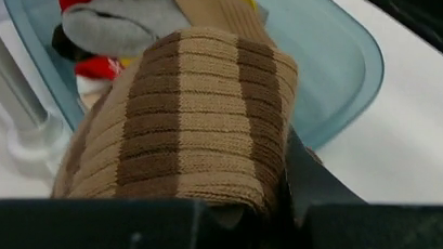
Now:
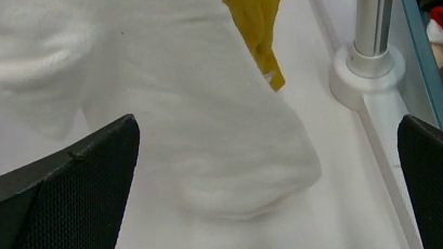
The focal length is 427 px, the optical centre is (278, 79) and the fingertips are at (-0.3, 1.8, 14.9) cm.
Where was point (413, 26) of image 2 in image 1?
[55, 91]
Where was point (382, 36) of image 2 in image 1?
[34, 109]
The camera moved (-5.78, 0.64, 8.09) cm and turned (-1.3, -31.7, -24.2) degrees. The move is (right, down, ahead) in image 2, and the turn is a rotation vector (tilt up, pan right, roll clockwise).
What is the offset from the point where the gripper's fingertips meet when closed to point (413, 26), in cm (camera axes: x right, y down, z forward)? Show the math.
In image 1: (55, 91)
Lens distortion: small
Corrected for the turn = (55, 91) rotated by (1.3, 31.7, 24.2) degrees = (317, 45)
Shift in x = 317 - 413 = -96 px
Pixels from centre = 317 - 278 = 39 px
Depth = (focal length * move right - pixels from centre * move ahead) / shift = (427 * (-5.78) - 39 * 8.09) / (-96) = (-2468.06 - 315.51) / (-96) = -2783.57 / (-96) = 29.0 cm
Right of the camera = (x - centre x) * depth / focal length = (413 - 278) * 29.0 / 427 = 9.2 cm
Down from the camera = (y - centre y) * depth / focal length = (26 - 79) * 29.0 / 427 = -3.6 cm
Offset = (right, down, depth) - fingertips = (9.2, -3.6, 29.0) - (-0.3, 1.8, 14.9) = (9.5, -5.4, 14.1) cm
If I closed now, would that point be between the fingertips? no
